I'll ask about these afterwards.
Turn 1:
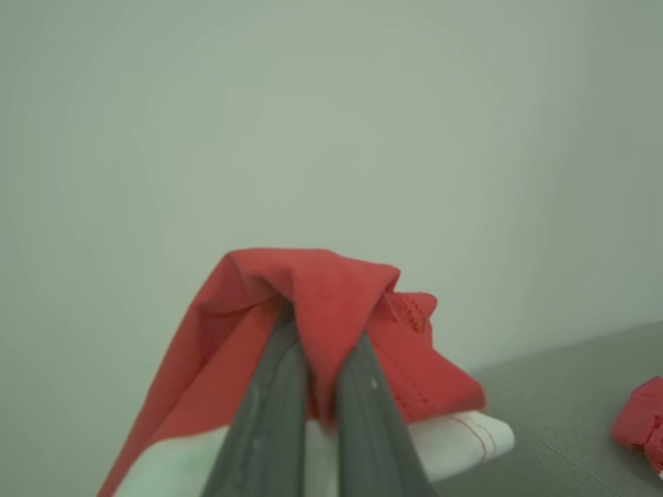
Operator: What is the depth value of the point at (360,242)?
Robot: About 21.5 inches.
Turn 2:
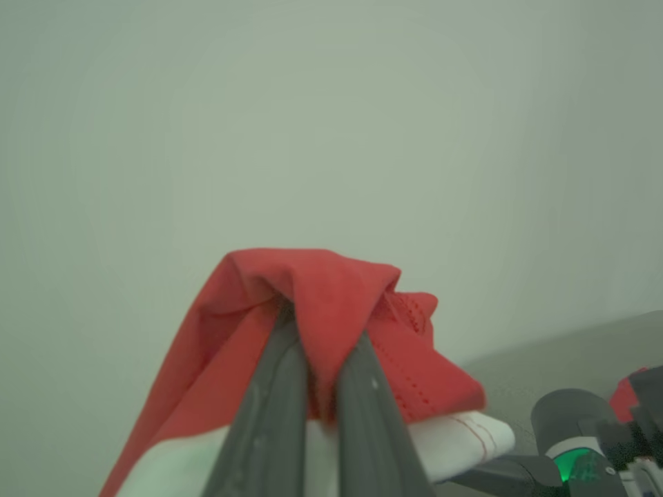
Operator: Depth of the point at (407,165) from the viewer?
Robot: About 21.9 inches.
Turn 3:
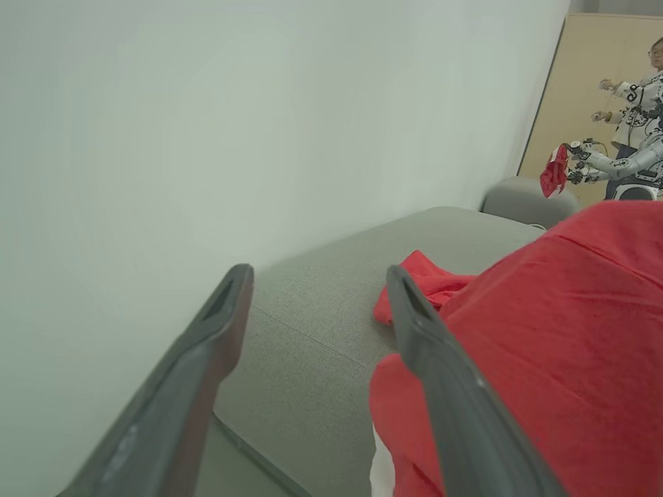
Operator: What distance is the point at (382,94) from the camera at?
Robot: About 30.3 inches.
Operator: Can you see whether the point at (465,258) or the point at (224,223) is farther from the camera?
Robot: The point at (465,258).
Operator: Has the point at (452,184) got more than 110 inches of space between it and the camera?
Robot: No.
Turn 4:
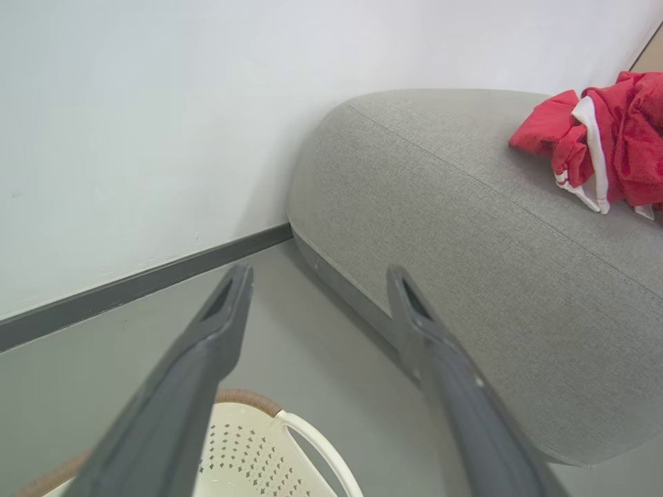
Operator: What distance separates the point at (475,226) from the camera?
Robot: About 14.6 inches.
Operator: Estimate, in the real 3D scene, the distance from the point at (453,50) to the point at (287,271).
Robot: About 21.3 inches.
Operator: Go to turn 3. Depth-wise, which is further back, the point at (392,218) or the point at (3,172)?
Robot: The point at (392,218).
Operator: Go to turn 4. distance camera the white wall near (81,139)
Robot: About 13.1 inches.
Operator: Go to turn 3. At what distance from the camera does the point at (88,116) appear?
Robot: About 13.5 inches.
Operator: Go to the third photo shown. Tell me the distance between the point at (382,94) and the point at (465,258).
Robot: About 16.1 inches.
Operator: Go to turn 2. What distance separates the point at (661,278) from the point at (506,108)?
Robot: About 35.7 inches.
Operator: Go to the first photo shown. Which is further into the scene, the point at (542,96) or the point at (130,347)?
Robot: The point at (542,96).
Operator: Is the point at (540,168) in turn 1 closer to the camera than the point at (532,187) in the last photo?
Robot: No.
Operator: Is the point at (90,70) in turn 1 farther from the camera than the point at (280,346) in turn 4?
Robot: No.
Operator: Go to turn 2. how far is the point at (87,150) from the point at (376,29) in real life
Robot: About 15.8 inches.
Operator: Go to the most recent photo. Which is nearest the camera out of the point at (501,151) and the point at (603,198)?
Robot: The point at (603,198).
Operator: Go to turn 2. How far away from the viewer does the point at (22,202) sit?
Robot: About 13.6 inches.
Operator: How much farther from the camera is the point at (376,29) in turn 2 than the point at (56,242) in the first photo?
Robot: 4.1 inches.
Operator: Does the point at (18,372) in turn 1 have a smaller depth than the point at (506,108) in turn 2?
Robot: Yes.
